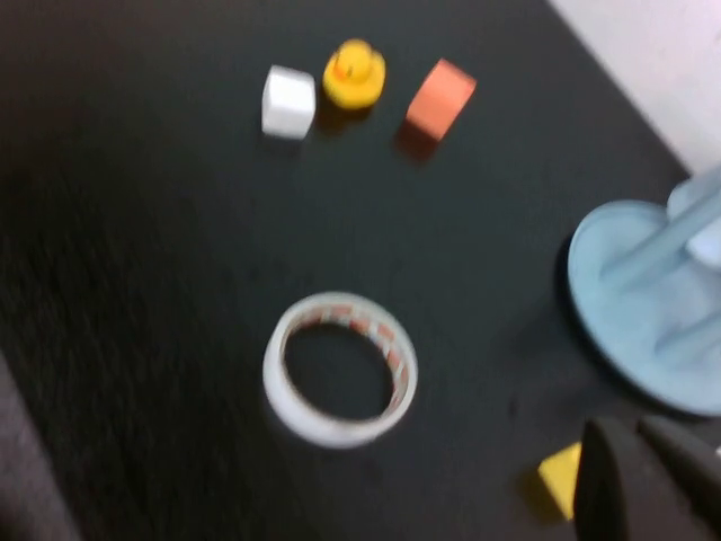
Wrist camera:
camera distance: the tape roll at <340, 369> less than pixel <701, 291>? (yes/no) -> yes
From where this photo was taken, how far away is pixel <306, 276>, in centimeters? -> About 42.3 centimeters from the camera.
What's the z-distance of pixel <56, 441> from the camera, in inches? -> Close to 12.9 inches.
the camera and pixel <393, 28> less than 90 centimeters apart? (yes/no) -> yes
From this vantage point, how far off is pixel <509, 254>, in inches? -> Roughly 19.4 inches.
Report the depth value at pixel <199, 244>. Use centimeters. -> About 40.7 centimeters.
